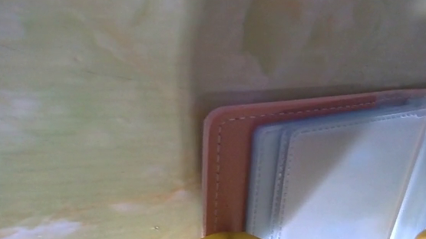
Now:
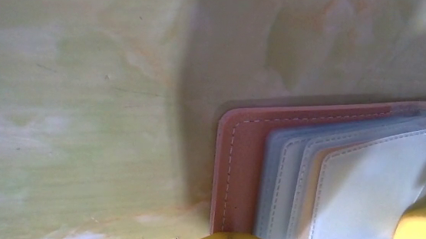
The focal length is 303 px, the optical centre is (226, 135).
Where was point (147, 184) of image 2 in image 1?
[123, 171]
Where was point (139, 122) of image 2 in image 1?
[112, 107]
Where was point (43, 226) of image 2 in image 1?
[15, 213]
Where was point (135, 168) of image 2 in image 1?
[109, 154]
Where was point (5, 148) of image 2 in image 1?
out of view
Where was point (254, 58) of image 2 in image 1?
[230, 42]
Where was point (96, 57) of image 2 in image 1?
[64, 39]
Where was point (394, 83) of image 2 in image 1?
[377, 71]
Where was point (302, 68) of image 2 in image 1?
[281, 53]
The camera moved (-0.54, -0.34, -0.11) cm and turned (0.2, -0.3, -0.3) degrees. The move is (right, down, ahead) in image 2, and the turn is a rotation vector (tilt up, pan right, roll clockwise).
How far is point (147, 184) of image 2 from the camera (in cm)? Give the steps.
In image 1: (123, 171)
Lens distortion: small
Without the rotation = (123, 171) rotated by (-0.2, 0.3, 0.3) degrees = (125, 171)
Disparity in x = 125 - 147 = -22 px
Pixels from centre = 125 - 226 = -101 px
Depth = (focal length * move right - pixels from centre * move ahead) / disparity = (303 * (-0.54) - (-101) * (-0.11)) / (-22) = (-163.62 - 11.11) / (-22) = -174.73 / (-22) = 7.9 cm
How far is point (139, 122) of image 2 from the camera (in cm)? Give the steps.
In image 1: (112, 107)
Lens distortion: small
Without the rotation = (112, 107) rotated by (-0.2, 0.3, 0.3) degrees = (114, 108)
Disparity in x = 114 - 139 = -25 px
Pixels from centre = 114 - 226 = -112 px
Depth = (focal length * move right - pixels from centre * move ahead) / disparity = (303 * (-0.54) - (-112) * (-0.11)) / (-25) = (-163.62 - 12.32) / (-25) = -175.94 / (-25) = 7.0 cm
